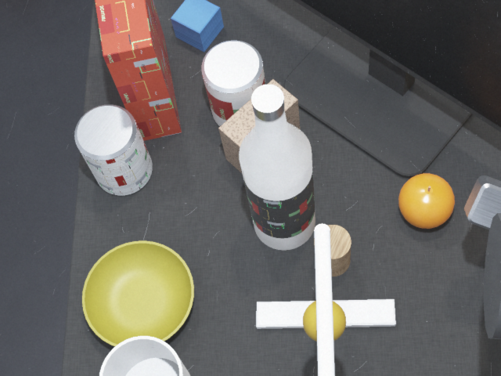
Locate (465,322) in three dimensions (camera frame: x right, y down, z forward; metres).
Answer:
(0.247, 0.154, 1.041)

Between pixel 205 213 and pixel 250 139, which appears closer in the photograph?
pixel 250 139

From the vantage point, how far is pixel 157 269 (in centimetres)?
109.2

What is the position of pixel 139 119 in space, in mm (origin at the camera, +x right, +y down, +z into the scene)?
(-138, -85, 1124)

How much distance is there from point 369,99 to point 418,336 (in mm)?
312

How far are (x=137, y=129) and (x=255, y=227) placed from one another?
0.182 meters

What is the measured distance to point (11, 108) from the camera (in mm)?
2175

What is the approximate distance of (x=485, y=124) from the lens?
114.3 cm

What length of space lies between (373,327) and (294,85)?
13.13 inches

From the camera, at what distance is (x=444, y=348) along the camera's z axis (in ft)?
3.380

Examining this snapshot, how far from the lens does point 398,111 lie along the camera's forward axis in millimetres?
1149

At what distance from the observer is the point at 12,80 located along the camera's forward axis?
2208mm

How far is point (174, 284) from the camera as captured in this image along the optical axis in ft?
3.551

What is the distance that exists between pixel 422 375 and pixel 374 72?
1.272ft

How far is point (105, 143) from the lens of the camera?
1052 millimetres

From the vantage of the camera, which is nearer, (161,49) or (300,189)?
(300,189)
